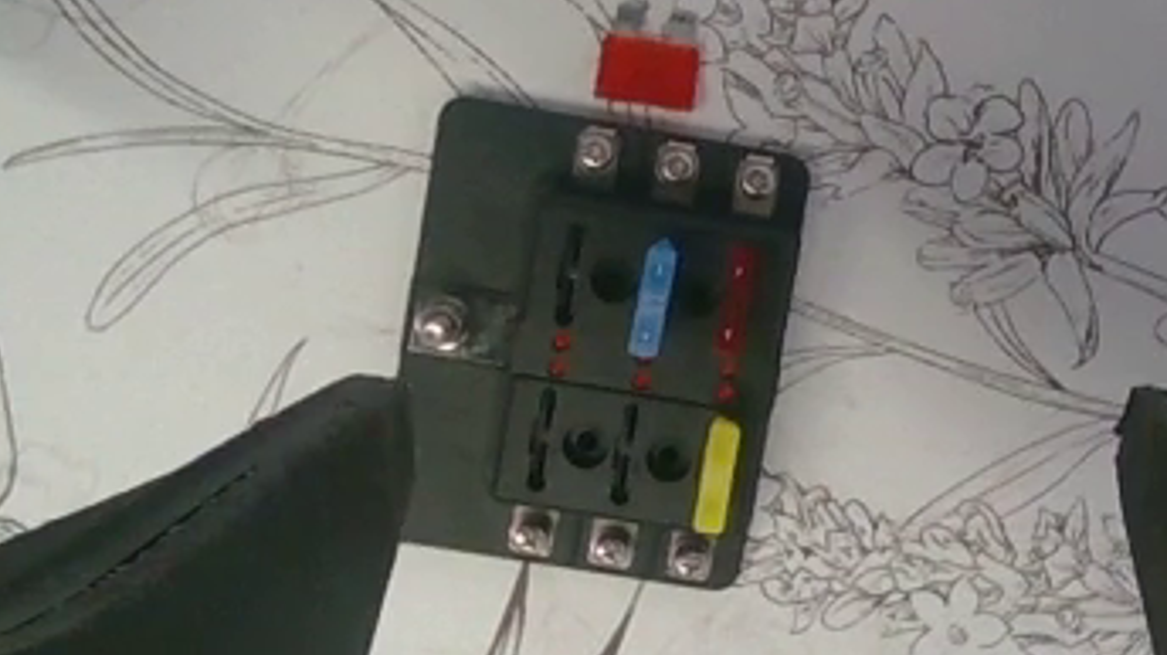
Input: What width must the gripper clear to close on the fuse box?
Output: About 7.1 cm
Input: How far into the scene is the fuse box, counting from the camera?
Output: About 23.8 cm
Input: What's the camera's distance to the loose red fuse?
Output: About 25.3 cm
